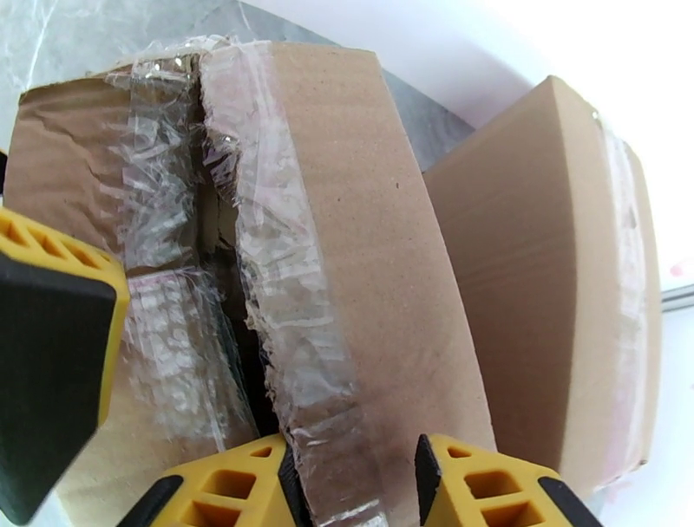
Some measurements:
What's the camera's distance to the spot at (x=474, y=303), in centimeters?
19.5 cm
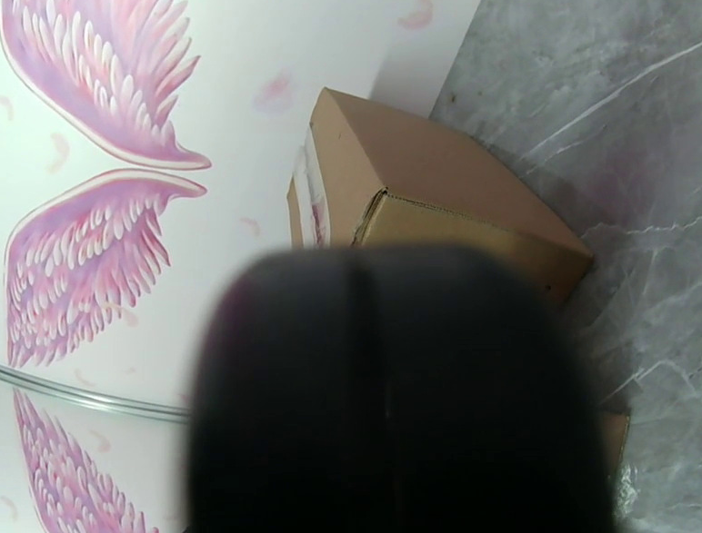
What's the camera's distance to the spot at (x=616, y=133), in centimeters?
20.4 cm
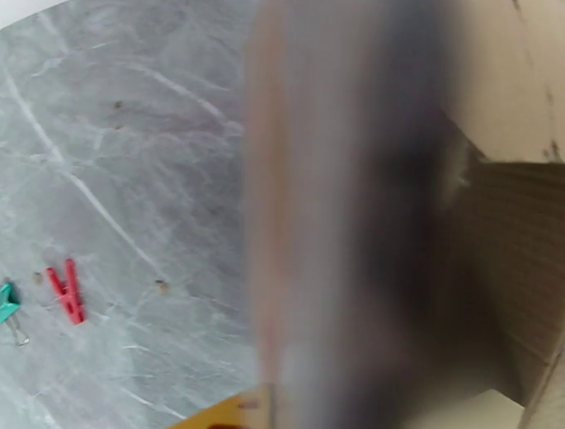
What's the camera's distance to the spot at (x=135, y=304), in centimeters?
26.1 cm
